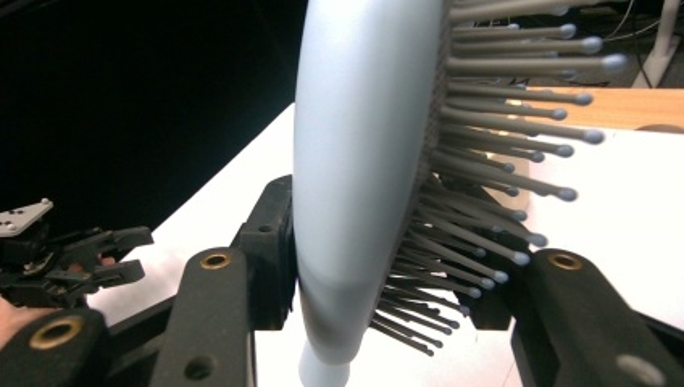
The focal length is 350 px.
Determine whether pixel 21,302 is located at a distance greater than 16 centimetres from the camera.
Yes.
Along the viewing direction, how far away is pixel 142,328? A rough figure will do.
7 centimetres.
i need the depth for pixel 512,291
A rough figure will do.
8 centimetres.
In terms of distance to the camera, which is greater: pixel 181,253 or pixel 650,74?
Pixel 650,74.
